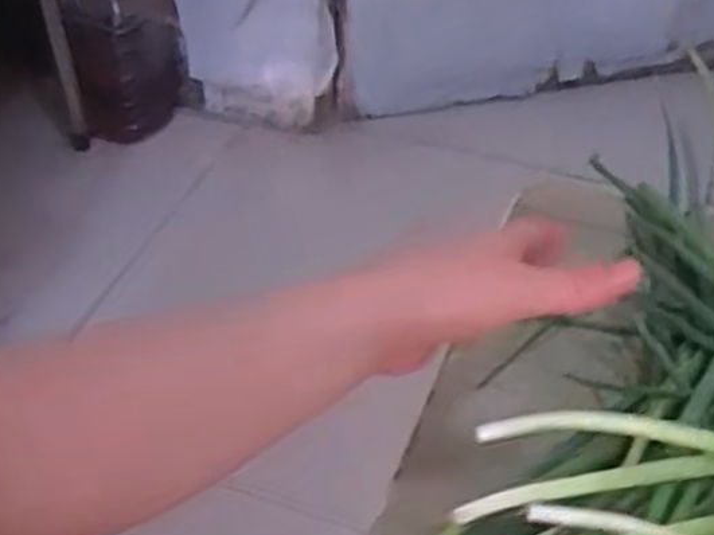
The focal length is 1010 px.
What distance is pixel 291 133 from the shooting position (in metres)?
1.856

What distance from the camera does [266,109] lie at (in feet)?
6.042

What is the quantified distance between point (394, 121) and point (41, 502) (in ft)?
5.258

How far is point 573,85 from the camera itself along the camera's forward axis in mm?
1931

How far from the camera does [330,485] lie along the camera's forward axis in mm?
1143

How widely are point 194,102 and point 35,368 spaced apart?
1.551 metres

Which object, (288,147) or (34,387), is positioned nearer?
(34,387)

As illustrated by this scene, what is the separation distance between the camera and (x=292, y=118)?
184.1cm

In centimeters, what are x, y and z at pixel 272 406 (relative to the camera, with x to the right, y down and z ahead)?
(-3.7, 6.1, 43.9)

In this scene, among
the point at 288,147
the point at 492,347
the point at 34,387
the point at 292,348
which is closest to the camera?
the point at 34,387

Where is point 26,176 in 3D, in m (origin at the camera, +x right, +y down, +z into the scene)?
(-0.639, -0.175, 1.917)

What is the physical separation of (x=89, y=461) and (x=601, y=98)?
5.576ft

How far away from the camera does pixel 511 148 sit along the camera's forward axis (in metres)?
1.987

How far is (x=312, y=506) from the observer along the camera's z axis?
1142 millimetres

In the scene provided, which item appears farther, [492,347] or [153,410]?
[492,347]

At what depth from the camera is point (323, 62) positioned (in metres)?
1.765

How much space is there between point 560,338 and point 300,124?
1232mm

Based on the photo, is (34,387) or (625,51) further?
(625,51)

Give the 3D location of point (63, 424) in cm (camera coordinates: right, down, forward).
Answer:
(-11.8, 6.3, 40.0)

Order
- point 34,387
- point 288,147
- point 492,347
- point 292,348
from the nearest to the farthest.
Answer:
point 34,387 → point 292,348 → point 492,347 → point 288,147

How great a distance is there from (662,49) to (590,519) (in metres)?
1.628

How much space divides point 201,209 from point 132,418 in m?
1.552

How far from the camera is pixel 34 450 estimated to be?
39.6cm
